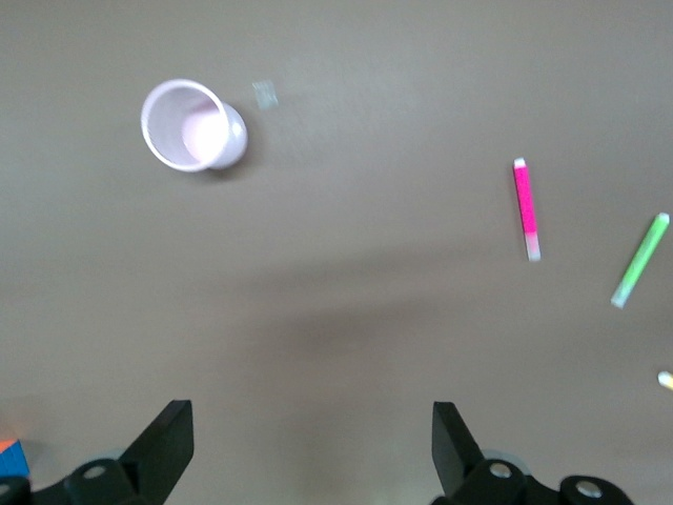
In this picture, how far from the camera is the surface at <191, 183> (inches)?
20.7 inches.
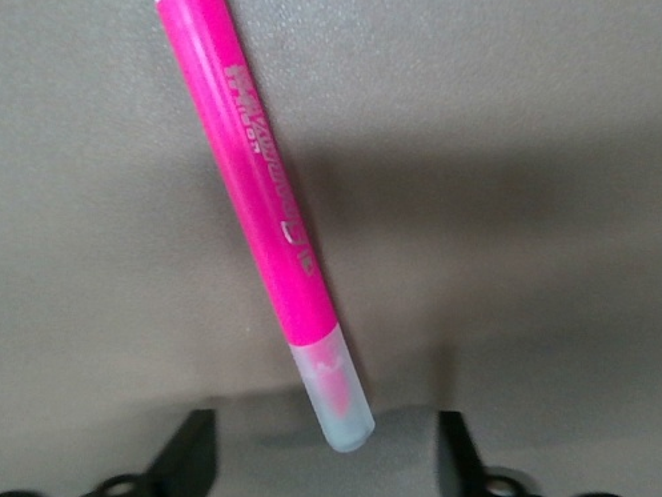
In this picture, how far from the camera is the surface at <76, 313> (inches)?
6.2 inches.
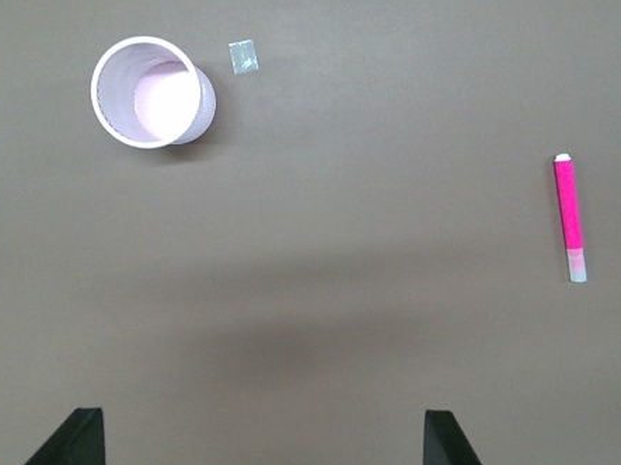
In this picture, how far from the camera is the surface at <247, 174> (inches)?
21.4 inches.
